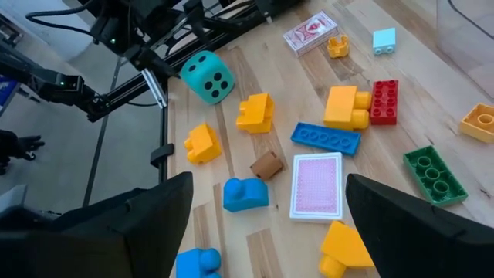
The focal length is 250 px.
How far are the pincers' tips from the cyan die at 206,74? Reply in plain English.
Straight-line range from the fingertips to the cyan die at 206,74: 41.4 cm.
In the gripper's frame, where vertically is the card at 316,203 compared with the gripper's line of pointing? Answer in a sentence.
The TCP, moving up or down in the tool frame to center on the card at 316,203, needs to go 13.2 cm down.
Nearest to the fingers out of the yellow block at 477,123 and the green brick? Answer in a sentence.
Of the green brick and the yellow block at 477,123, the fingertips are closer to the green brick.
The card at 316,203, relative to the gripper: left side or right side? Answer in a sentence.
With the gripper as reference, the card at 316,203 sits to the right.
Ignoring left-right and up-down, how far ahead of the fingers along the gripper's axis is the card at 316,203? Answer in a sentence.
The along-axis distance from the fingertips to the card at 316,203 works out to 17.4 cm.
